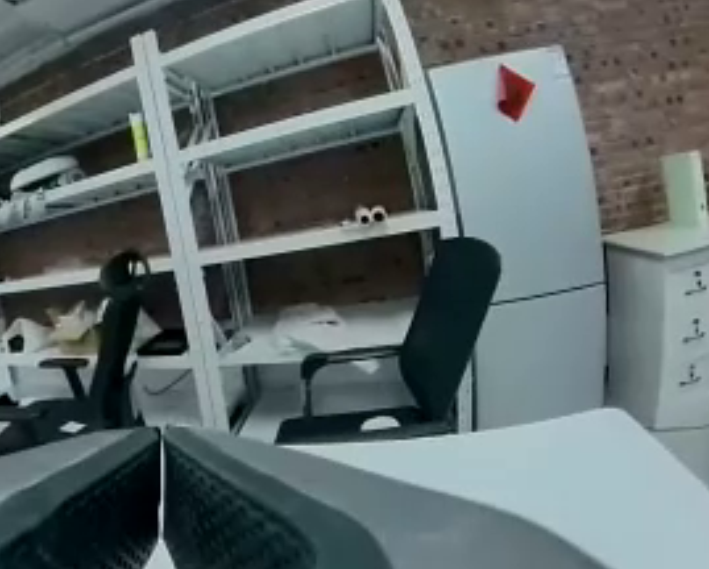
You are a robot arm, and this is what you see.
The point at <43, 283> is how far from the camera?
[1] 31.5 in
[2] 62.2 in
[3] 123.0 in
2
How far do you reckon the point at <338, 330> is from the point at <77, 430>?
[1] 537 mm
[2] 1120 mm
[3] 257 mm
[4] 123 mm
2
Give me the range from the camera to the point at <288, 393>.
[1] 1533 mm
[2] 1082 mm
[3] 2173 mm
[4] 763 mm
3
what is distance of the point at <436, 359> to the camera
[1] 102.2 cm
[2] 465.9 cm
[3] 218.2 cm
1
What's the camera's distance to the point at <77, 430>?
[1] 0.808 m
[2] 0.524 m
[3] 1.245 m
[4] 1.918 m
3
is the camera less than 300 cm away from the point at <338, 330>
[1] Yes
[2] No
1
